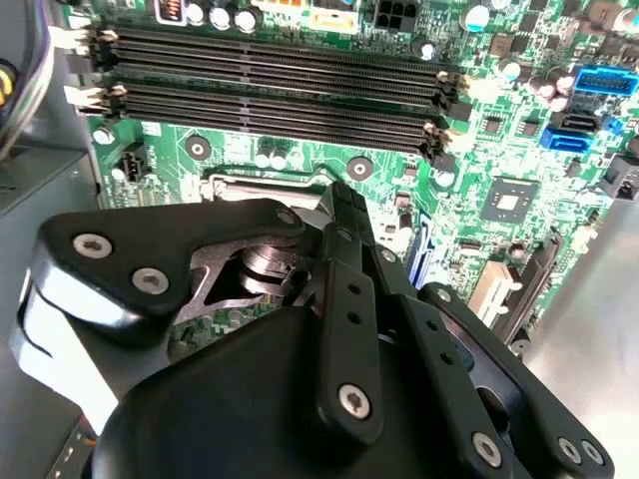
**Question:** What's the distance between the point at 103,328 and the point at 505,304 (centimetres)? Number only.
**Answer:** 20.0

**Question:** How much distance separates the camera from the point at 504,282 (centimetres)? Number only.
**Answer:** 19.7

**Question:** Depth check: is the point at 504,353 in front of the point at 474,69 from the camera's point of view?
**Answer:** yes

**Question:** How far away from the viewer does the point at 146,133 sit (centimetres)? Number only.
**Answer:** 18.0

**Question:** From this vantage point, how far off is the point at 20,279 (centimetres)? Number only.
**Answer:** 16.2

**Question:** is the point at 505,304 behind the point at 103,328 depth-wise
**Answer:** yes

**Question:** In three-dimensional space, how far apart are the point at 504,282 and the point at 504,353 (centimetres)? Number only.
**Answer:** 10.1

